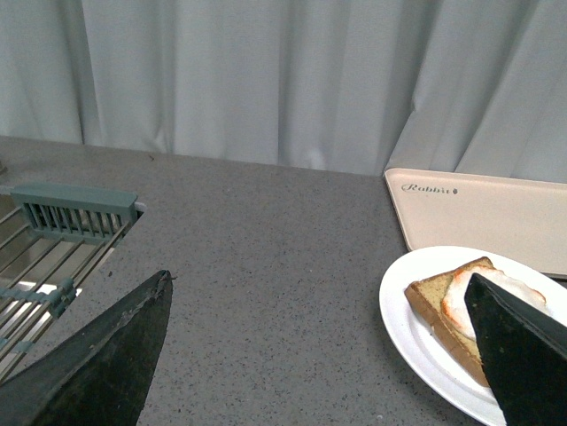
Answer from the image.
Where, right or left, would the egg at (454, 308) be in a top-bottom flipped copy of the picture? Return JSON. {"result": "right"}
To look directly at the egg at (454, 308), should a person sharing the camera's viewpoint turn right or left? Return JSON. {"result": "right"}
